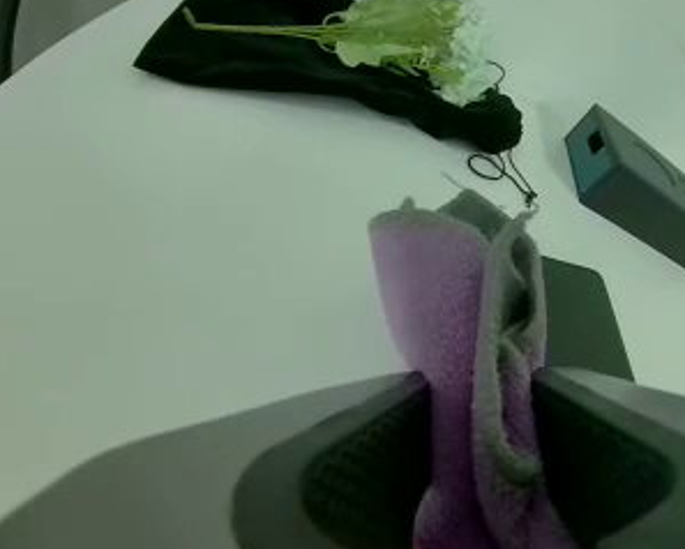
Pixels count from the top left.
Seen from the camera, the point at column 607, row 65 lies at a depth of 322 mm.
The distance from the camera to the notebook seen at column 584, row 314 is 204 mm.
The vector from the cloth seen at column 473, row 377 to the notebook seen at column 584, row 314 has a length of 164 mm.
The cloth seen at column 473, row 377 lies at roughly 98 mm from the camera.
